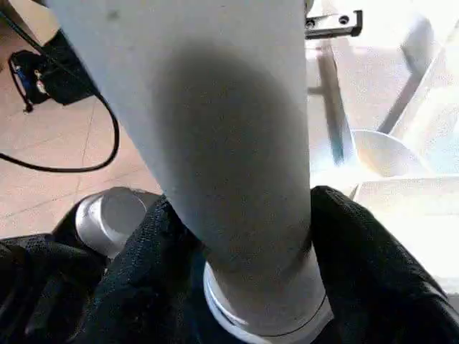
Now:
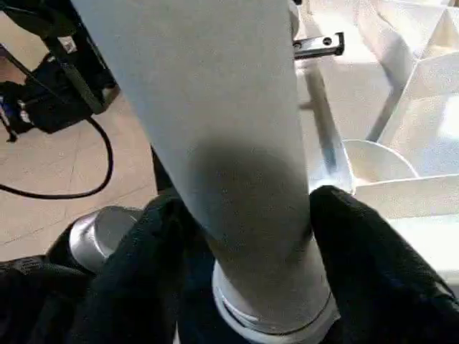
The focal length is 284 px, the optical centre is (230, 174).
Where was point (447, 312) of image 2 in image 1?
on the gripper
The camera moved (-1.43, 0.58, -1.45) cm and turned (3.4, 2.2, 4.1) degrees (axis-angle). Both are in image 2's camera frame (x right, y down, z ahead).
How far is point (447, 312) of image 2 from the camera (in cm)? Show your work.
Same point in image 1: it moves with the camera, so can't triangulate
Depth by eye: about 5.5 cm
